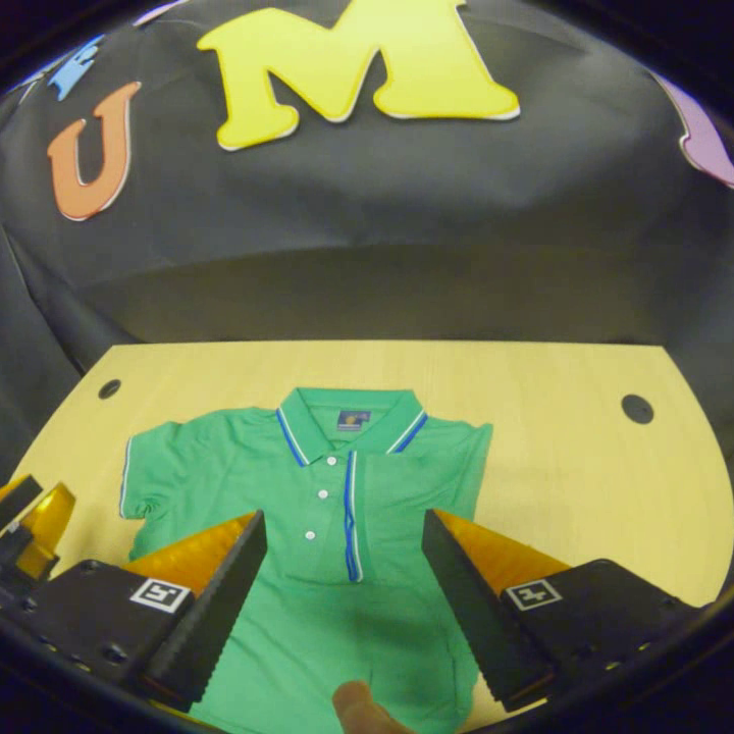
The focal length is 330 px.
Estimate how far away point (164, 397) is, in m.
0.469
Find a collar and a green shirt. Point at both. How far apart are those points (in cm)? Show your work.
Collar: pixel (392, 431), depth: about 34.9 cm
Green shirt: pixel (343, 462), depth: about 32.9 cm
Gap across the image: about 6.3 cm
Depth gap = 34.9 - 32.9 = 2.0 cm
Distance = sqrt(gap across the image^2 + depth gap^2) = sqrt(6.3^2 + 2.0^2) = 6.6 cm
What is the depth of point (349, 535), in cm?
26.5
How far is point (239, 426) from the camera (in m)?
0.391
